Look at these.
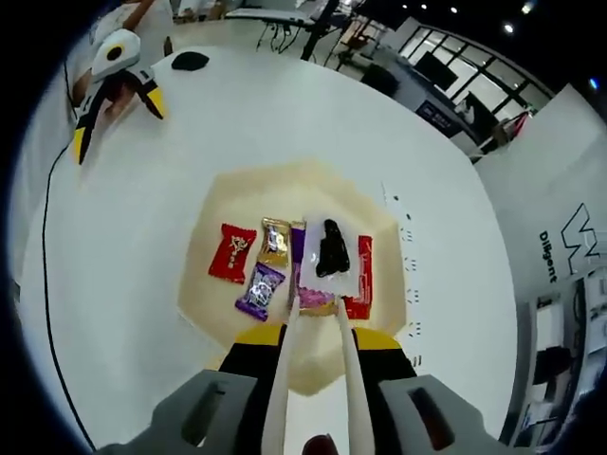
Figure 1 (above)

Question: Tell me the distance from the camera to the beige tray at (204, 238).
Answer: 14.7 centimeters or so.

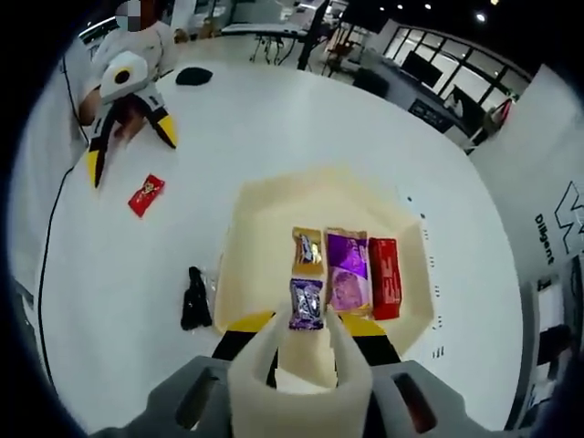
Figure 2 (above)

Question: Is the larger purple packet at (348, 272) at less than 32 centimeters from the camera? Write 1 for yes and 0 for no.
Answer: 1

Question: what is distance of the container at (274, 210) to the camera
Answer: I'd say 18.8 centimeters.

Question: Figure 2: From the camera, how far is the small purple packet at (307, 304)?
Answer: Approximately 14.5 centimeters.

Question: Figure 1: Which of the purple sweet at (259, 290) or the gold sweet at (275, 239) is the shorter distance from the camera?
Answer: That's the purple sweet.

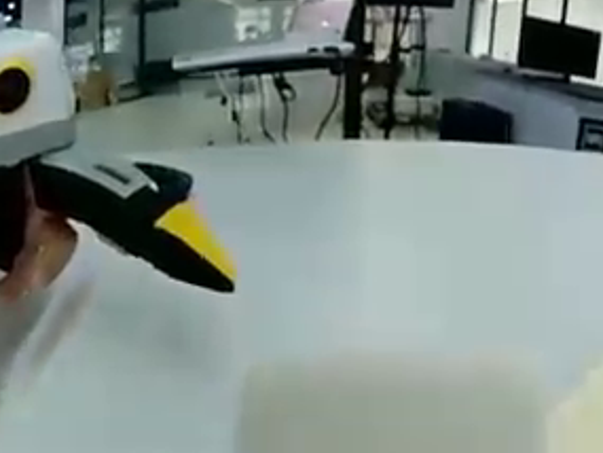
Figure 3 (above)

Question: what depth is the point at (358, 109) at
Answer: I'd say 85.2 centimeters.

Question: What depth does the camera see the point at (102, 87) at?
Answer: It's 497.2 centimeters away.

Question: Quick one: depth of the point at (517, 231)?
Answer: It's about 34.4 centimeters away.

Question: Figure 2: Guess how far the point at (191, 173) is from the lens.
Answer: Around 18.9 centimeters.

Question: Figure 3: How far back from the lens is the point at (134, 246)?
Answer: Approximately 20.6 centimeters.

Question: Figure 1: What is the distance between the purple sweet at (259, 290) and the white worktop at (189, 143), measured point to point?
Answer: The distance is about 19.6 centimeters.

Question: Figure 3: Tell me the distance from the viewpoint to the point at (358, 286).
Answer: It's 27.3 centimeters away.

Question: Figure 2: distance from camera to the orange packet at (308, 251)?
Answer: The orange packet at (308, 251) sits about 16.7 centimeters away.

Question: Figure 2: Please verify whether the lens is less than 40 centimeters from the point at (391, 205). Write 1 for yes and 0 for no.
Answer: 1

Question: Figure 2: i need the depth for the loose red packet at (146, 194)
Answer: About 15.2 centimeters.

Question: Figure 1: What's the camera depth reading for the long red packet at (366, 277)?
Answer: Depth: 18.6 centimeters.

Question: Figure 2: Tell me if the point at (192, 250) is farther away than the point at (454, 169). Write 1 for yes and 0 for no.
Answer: 0

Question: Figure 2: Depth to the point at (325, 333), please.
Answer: Roughly 14.5 centimeters.

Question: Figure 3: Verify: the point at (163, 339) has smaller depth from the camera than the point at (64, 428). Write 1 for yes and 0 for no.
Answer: 0

